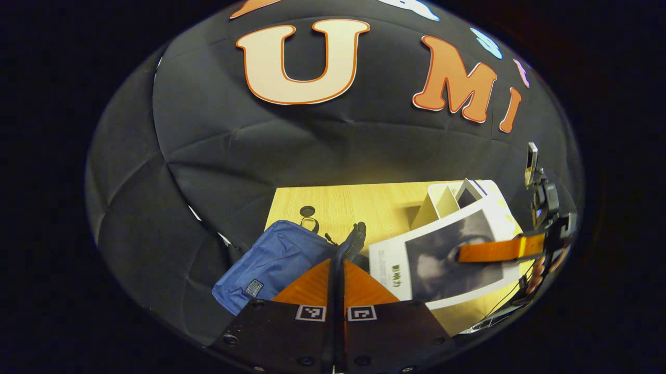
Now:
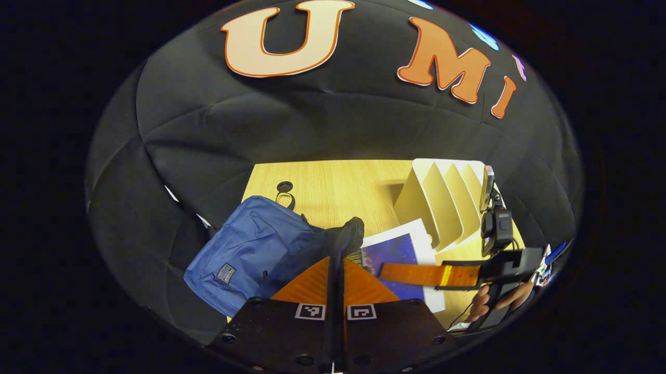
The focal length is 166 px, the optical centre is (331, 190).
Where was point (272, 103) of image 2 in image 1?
[296, 131]
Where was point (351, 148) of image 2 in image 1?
[370, 173]
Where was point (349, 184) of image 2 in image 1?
[368, 208]
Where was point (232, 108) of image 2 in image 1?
[256, 134]
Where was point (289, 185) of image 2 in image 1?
[311, 209]
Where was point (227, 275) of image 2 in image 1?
[255, 289]
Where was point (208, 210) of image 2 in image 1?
[230, 229]
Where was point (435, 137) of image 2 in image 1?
[448, 159]
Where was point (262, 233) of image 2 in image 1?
[289, 252]
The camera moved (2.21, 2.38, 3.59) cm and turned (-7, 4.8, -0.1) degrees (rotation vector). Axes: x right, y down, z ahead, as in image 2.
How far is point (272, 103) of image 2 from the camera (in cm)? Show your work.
In image 1: (296, 131)
Lens distortion: too large to triangulate
Depth ≈ 38.8 cm
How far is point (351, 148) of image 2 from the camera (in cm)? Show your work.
In image 1: (370, 173)
Lens distortion: too large to triangulate
Depth ≈ 58.5 cm
